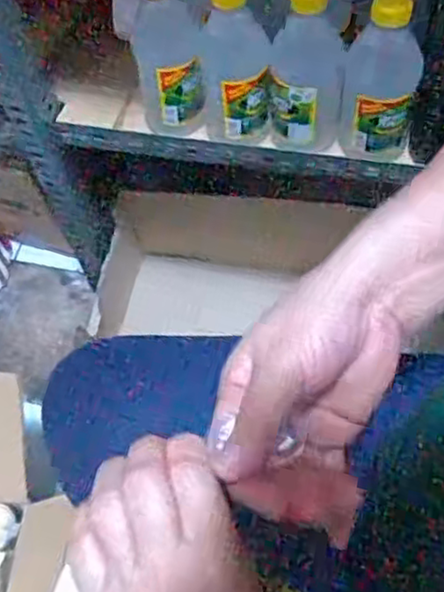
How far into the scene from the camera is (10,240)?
1051 millimetres

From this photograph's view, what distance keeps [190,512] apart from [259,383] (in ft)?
0.209

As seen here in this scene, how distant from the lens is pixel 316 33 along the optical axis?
519 millimetres

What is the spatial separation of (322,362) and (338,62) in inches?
12.33

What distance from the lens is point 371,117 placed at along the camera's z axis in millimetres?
565

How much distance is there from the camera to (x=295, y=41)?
0.534 m

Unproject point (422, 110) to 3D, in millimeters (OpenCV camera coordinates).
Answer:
(168, -156, 550)

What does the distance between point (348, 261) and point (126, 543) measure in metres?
0.162

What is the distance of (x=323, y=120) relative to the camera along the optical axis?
58.5 centimetres

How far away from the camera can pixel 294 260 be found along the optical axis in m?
0.983

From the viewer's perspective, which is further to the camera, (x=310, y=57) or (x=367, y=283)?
(x=310, y=57)

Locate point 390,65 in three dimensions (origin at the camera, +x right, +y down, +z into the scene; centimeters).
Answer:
(13.8, -18.8, 52.9)

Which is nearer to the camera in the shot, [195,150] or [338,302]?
[338,302]

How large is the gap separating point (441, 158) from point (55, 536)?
520mm

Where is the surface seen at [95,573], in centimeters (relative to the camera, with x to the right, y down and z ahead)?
(-5.3, 11.4, 30.7)

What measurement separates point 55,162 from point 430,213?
477mm

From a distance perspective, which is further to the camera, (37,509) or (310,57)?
(37,509)

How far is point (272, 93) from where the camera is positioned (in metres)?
0.568

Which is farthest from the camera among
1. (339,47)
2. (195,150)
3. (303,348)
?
(195,150)

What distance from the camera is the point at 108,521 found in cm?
30.4

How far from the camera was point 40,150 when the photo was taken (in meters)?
0.698

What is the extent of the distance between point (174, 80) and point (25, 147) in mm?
204

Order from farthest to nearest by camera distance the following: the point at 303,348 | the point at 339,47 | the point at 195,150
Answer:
the point at 195,150 → the point at 339,47 → the point at 303,348
